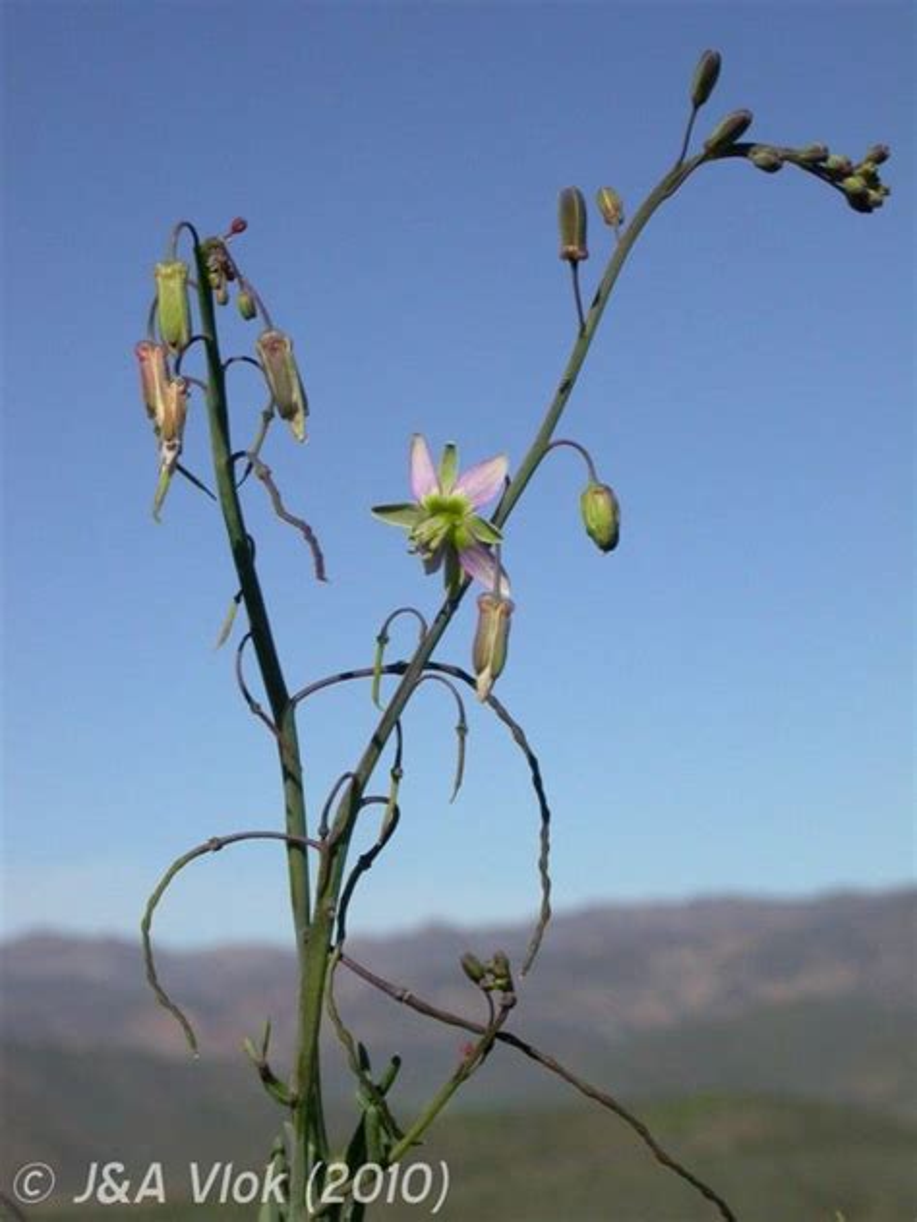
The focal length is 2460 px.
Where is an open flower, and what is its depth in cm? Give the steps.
Position in the image: (451, 515)
Edge pixels: (418, 434), (503, 596)
Apparent size = sqrt((503 - 418)^2 + (596 - 434)^2) = 183 px
Physical size ≈ 1.7 cm
Distance from the camera = focal length * physical size / apparent size = 2460 * 1.7 / 183 = 22.9 cm
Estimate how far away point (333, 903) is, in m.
0.216
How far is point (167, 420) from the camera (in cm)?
21.8
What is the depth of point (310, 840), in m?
0.217
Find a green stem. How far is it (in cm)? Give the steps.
Position in the image: (430, 642)
Edge pixels: (291, 1215), (701, 155)
Apparent size = sqrt((701 - 291)^2 + (1215 - 155)^2) = 1137 px
Physical size ≈ 10.1 cm
Distance from the camera = focal length * physical size / apparent size = 2460 * 10.1 / 1137 = 21.9 cm
